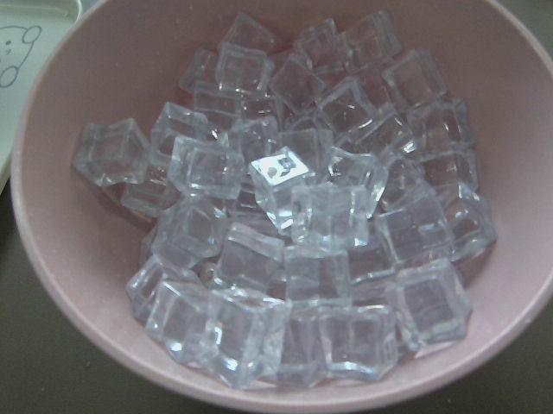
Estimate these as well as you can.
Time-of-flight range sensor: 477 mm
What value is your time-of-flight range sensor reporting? 477 mm
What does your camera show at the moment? I see a pink bowl holding many clear cubes that look like ice, on a dark surface, with the edge of a pale item bearing a line drawing at the upper left.
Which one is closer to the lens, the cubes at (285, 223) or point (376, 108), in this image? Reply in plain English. Pretty sure it's the cubes at (285, 223).
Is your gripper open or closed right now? Can't tell; it isn't in view.
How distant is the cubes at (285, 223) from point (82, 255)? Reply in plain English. My estimate is 8.1 centimetres.
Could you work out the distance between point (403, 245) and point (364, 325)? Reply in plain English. I get 4.4 centimetres.
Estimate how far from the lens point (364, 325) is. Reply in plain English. Estimated at 13.5 centimetres.
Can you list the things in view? Clear cubes, a round container, a pale item with a drawing, a dark surface
